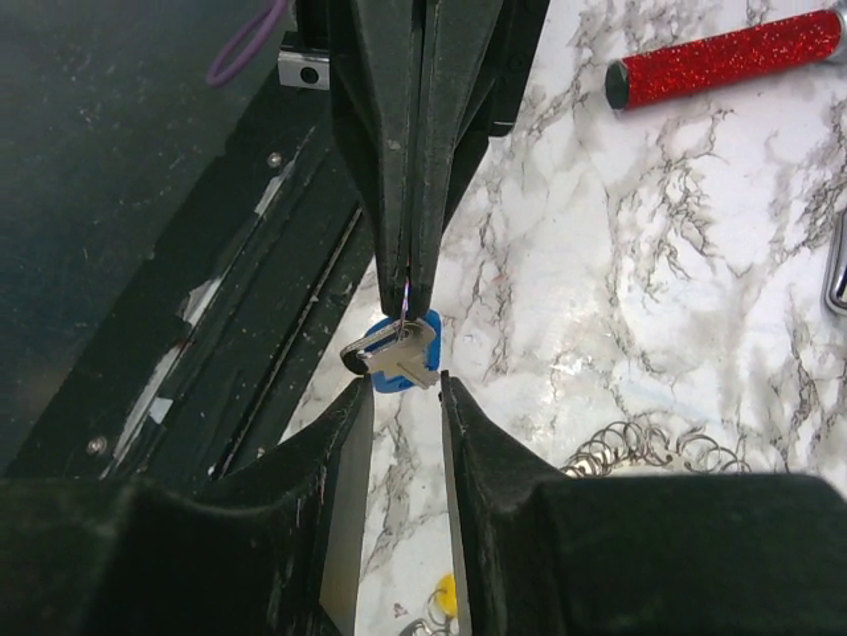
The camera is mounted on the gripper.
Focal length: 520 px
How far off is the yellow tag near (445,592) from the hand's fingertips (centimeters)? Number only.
19.7
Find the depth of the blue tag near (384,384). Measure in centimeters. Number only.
14.7
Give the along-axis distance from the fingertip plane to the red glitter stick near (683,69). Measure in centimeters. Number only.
33.2
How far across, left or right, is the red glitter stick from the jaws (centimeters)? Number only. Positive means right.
+21.2
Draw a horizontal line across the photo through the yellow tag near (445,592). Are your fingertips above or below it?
above
